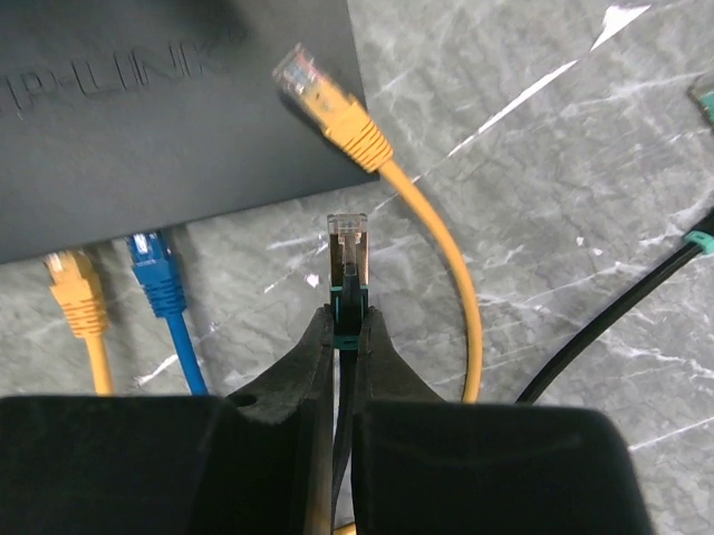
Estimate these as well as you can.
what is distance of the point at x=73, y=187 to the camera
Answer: Depth: 0.138 m.
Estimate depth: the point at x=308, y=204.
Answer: Approximately 0.176 m.
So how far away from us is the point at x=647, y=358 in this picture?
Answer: It's 0.221 m away.
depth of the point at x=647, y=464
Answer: 0.241 m.
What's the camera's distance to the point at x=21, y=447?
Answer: It's about 0.032 m away.
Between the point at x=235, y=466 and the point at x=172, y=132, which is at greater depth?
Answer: The point at x=172, y=132 is more distant.
